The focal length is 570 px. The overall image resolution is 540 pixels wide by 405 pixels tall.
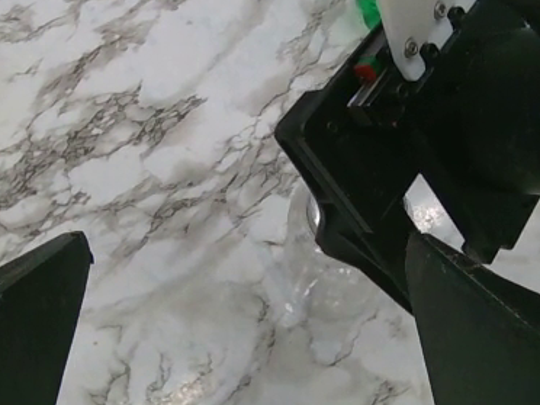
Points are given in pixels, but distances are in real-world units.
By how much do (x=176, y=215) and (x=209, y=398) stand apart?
133mm

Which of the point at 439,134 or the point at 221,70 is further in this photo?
the point at 221,70

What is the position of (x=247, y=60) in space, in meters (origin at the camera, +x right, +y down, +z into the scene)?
(-0.019, -0.123, 0.484)

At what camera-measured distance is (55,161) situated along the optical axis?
0.44m

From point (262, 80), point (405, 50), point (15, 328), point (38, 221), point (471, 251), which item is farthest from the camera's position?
point (262, 80)

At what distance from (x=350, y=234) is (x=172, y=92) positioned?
27.7cm

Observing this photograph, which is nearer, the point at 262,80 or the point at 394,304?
the point at 394,304

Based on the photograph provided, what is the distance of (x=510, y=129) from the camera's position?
17.1 cm

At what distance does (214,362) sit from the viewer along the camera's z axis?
39.1 cm

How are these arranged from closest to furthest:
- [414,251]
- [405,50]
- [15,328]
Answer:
[15,328] < [414,251] < [405,50]

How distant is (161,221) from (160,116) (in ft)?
0.30

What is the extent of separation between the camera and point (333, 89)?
17.9 centimetres

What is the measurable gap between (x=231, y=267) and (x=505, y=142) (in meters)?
0.27

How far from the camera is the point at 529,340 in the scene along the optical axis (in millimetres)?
82

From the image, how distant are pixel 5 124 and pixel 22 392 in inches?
15.46

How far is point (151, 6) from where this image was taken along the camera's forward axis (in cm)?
50.4

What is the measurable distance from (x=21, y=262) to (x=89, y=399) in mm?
288

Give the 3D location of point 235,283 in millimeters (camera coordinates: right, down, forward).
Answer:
(-24, 58, 411)

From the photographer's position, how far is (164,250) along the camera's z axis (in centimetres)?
41.9

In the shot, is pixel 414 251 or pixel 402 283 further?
pixel 402 283

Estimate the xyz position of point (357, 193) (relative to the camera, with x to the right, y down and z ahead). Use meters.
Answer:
(0.029, -0.003, 0.187)

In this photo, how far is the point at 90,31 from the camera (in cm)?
49.3

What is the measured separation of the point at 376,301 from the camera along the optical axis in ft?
1.34
